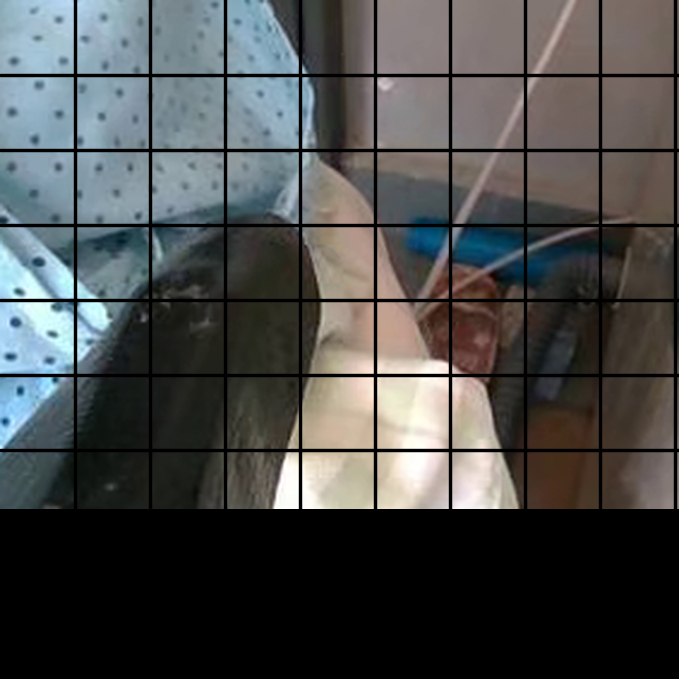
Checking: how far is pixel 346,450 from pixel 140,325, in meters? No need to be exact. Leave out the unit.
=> 0.15
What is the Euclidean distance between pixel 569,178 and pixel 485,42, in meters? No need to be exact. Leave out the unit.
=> 0.16
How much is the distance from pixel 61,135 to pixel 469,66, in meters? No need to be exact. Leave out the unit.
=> 0.70
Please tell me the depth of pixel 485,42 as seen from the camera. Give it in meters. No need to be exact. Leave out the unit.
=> 0.84
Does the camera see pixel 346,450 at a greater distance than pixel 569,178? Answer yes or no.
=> no
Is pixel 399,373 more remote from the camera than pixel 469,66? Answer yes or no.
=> no
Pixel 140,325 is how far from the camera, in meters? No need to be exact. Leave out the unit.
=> 0.08
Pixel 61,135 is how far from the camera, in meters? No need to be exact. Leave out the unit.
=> 0.20
